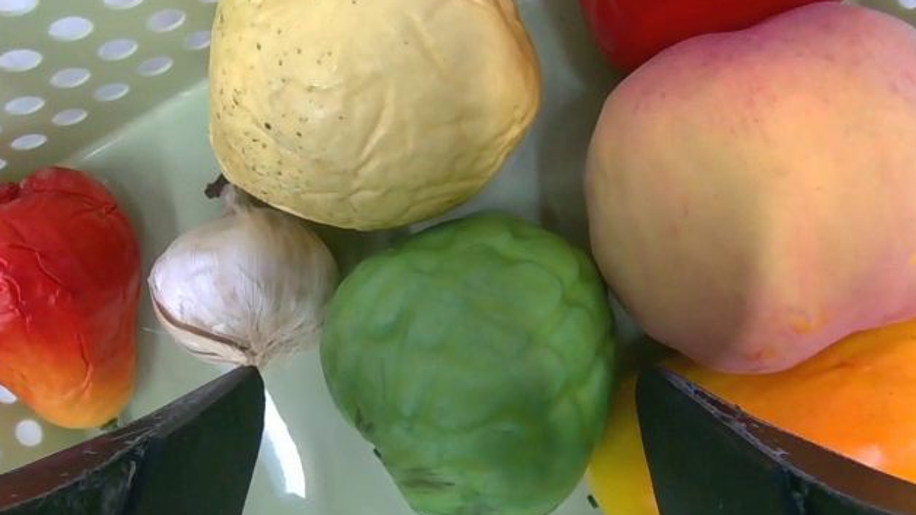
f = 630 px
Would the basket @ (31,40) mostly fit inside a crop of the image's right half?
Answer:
No.
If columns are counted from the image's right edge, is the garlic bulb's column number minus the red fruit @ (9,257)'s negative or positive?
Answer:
Negative.
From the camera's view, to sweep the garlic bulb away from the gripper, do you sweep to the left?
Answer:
Yes.
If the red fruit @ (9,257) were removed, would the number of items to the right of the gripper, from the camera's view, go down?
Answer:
No.
